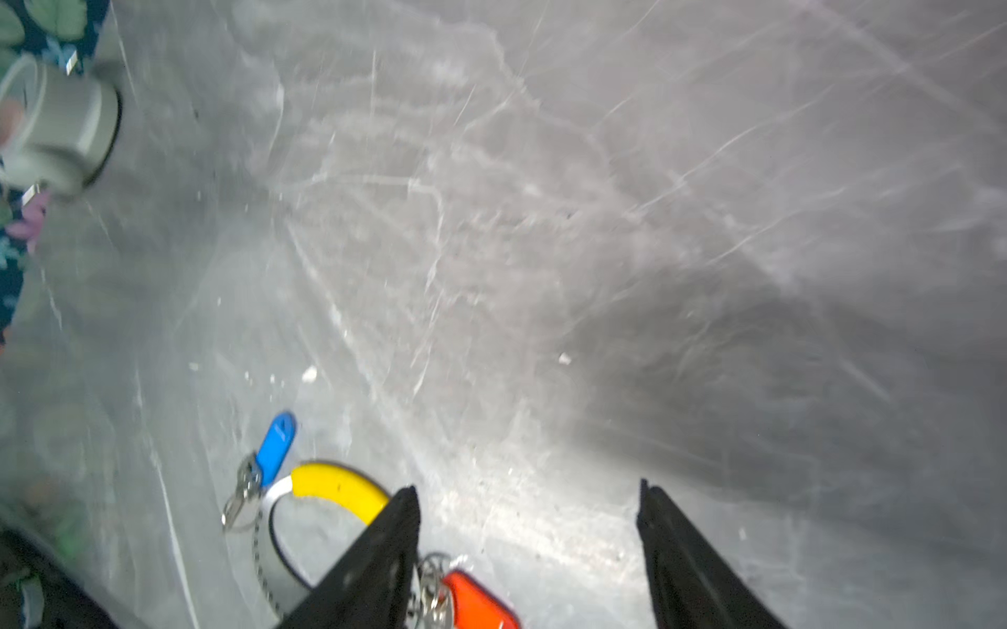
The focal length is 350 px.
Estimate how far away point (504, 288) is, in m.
0.199
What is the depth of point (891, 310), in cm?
14.1
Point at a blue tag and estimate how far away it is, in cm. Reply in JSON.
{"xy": [274, 448], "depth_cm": 23.6}
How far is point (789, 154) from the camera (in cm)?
16.1
